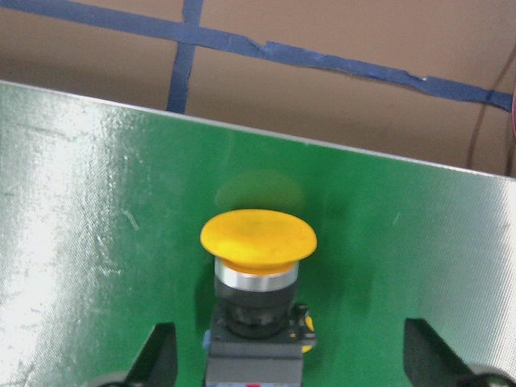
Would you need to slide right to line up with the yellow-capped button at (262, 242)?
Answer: No
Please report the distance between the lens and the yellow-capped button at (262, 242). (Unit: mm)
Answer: 127
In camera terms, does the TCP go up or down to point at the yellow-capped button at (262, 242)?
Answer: up
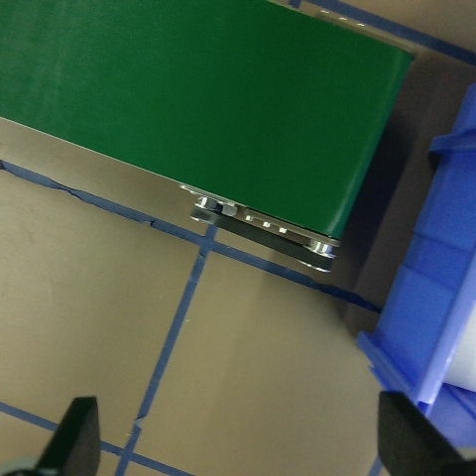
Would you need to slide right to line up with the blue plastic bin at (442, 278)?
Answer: Yes
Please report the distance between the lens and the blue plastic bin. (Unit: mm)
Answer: 339
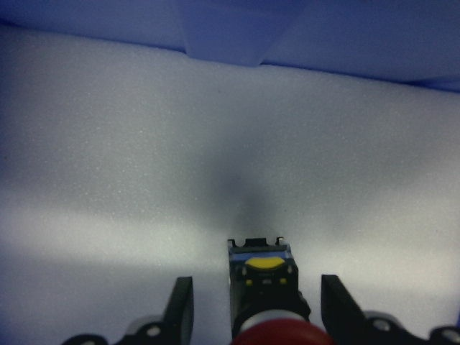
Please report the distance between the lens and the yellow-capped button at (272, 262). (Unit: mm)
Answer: 135
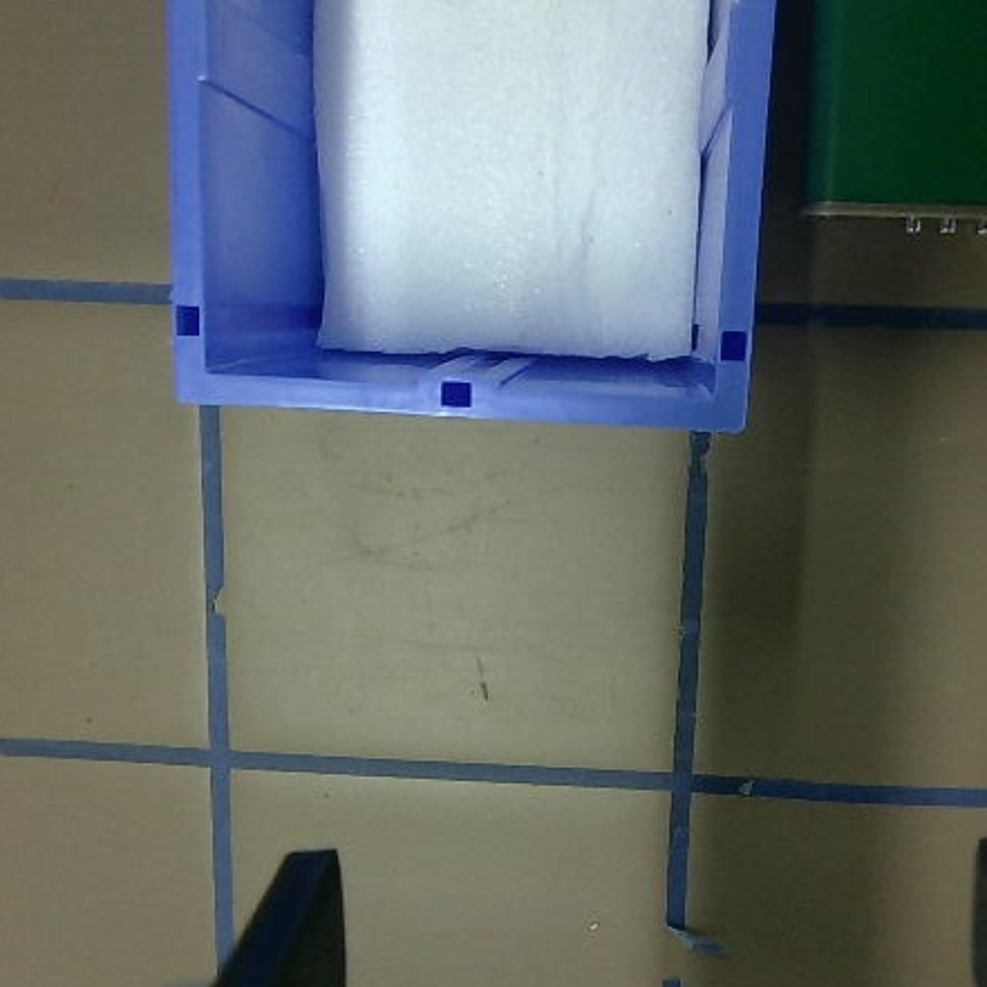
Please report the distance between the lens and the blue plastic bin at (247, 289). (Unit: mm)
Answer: 395
